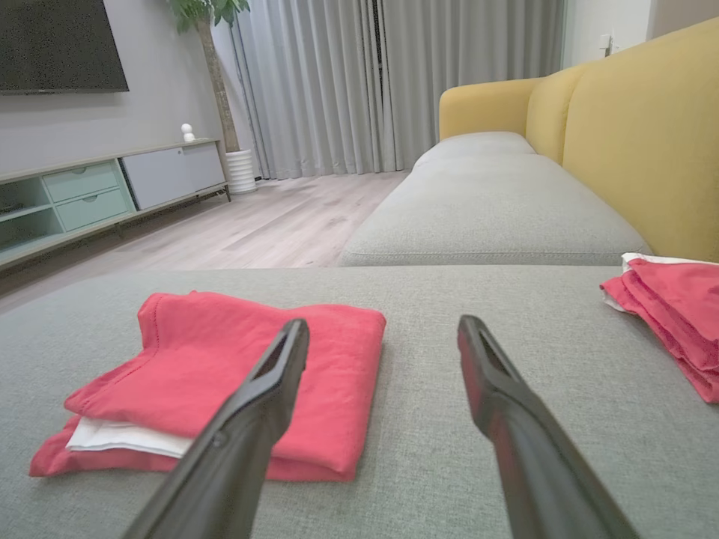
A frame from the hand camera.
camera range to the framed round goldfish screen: No framed round goldfish screen in view
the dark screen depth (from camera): 191.9 cm
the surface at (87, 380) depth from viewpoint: 31.9 cm
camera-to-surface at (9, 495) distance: 22.6 cm
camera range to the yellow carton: Not found
